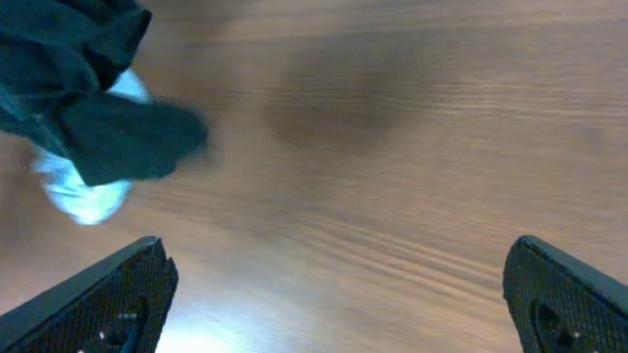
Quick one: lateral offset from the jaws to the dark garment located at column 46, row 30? Estimate: 20.5 centimeters left.
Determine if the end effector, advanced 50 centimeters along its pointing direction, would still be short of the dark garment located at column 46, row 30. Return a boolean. false
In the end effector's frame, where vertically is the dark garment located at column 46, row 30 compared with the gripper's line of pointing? 3.4 centimeters up relative to the gripper axis.
